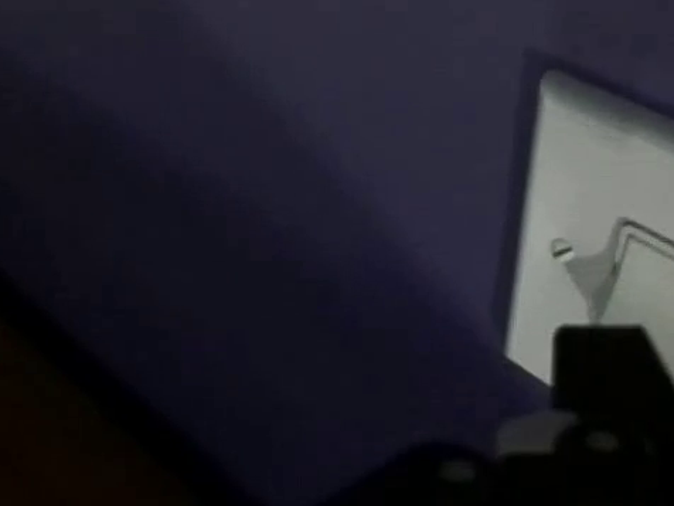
- What's farther from the viewpoint: the spot at x=612, y=294 or the spot at x=349, y=47?
A) the spot at x=612, y=294 B) the spot at x=349, y=47
- B) the spot at x=349, y=47
- The spot at x=612, y=294 from the spot at x=349, y=47, distance?
A) 14.0 cm B) 9.6 cm
- B) 9.6 cm
- Work out how far the spot at x=170, y=356 is from the camera's viewpoint.
A) 20.8 cm B) 88.5 cm C) 182.4 cm D) 42.9 cm
- D) 42.9 cm
- is the spot at x=357, y=258 closer than 20 cm to the camera
A) No B) Yes
- A) No
- the camera and the spot at x=356, y=366 less than 18 cm apart?
A) Yes B) No
- B) No
- What's the distance from my viewpoint to the spot at x=319, y=30?
A) 60.8 cm B) 27.8 cm
- B) 27.8 cm
